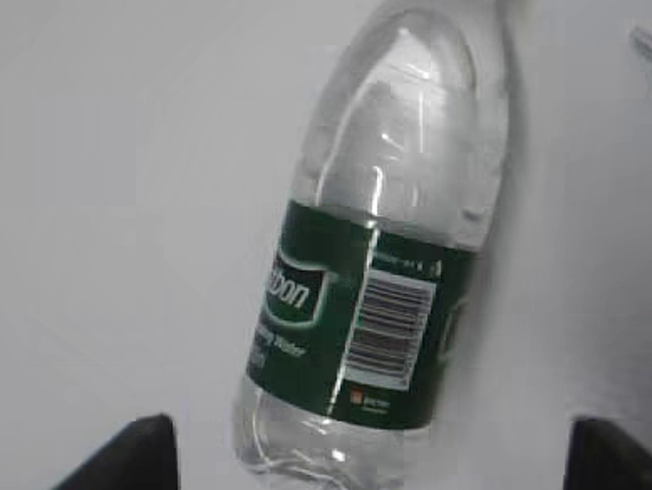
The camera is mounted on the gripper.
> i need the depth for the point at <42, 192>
Close to 323 millimeters.
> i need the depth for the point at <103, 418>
Close to 316 millimeters.
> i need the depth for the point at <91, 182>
Close to 318 millimeters.
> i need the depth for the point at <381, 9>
Close to 249 millimeters.
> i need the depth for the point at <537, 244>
Close to 273 millimeters.
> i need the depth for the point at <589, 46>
Close to 269 millimeters.
